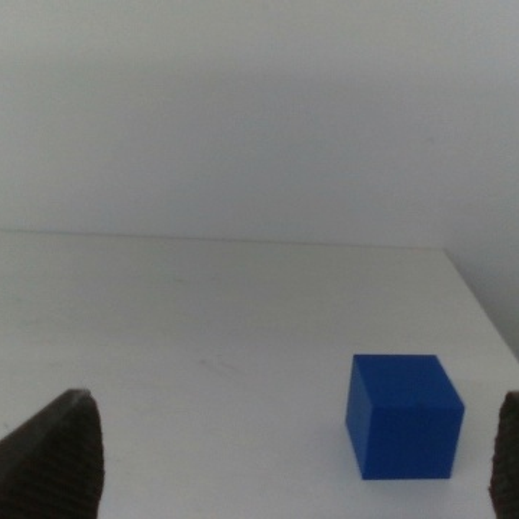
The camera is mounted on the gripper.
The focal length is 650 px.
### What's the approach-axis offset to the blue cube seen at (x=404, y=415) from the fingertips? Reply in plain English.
About 188 mm along the axis.

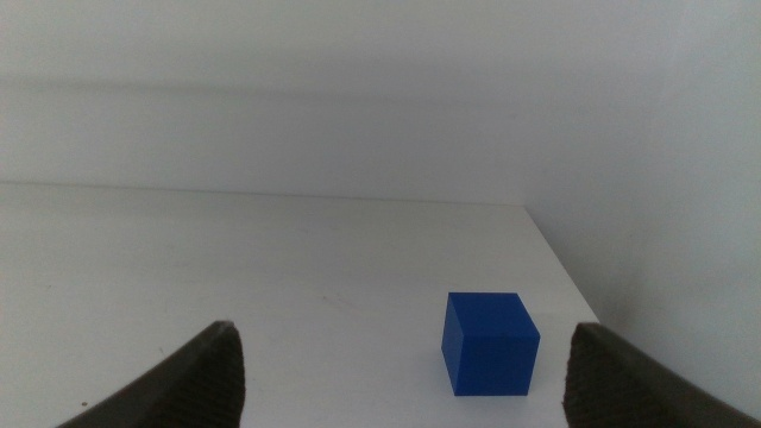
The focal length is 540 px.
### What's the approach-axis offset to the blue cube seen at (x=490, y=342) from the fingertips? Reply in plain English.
About 187 mm along the axis.

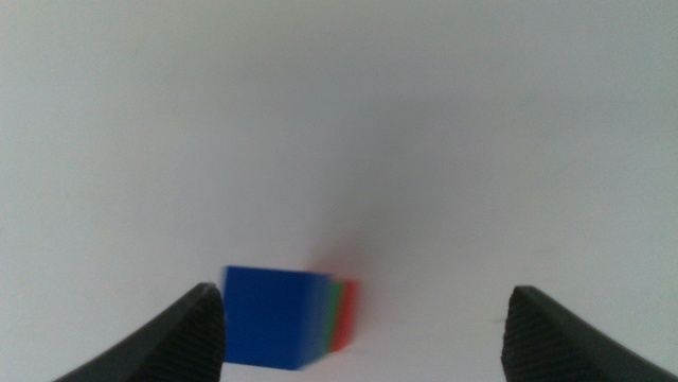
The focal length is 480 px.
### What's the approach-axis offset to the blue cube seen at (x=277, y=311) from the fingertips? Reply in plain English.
About 124 mm along the axis.

